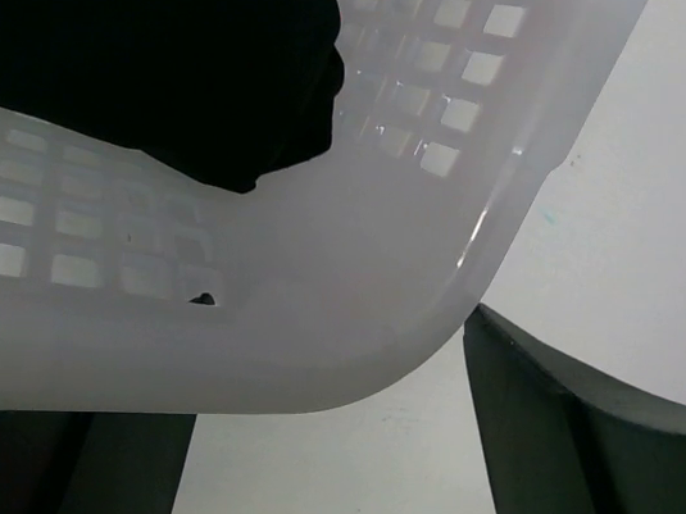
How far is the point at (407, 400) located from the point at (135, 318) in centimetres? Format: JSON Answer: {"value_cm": 21.1}
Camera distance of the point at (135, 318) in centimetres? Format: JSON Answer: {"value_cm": 8.2}
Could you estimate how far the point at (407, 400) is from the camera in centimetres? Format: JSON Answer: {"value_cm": 27.0}
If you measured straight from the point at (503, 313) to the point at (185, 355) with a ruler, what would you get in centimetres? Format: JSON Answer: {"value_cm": 22.7}
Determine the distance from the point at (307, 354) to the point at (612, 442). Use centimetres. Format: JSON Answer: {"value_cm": 5.4}
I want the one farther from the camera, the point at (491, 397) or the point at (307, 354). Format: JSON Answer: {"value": "point at (491, 397)"}
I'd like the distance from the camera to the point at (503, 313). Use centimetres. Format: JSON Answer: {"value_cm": 27.9}
